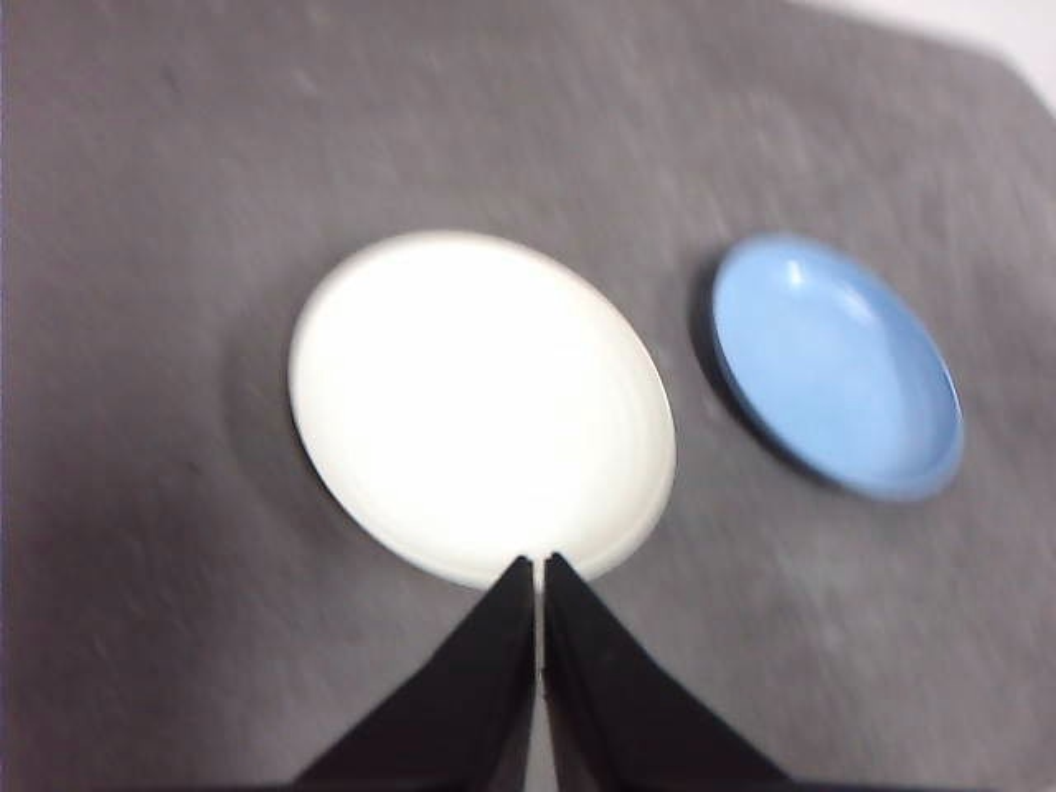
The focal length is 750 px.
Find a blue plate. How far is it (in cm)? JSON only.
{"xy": [837, 365], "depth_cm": 53.7}
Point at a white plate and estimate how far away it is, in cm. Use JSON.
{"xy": [480, 405], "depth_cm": 40.0}
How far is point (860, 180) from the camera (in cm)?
69.2
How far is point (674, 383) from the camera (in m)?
0.468
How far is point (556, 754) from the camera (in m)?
0.115
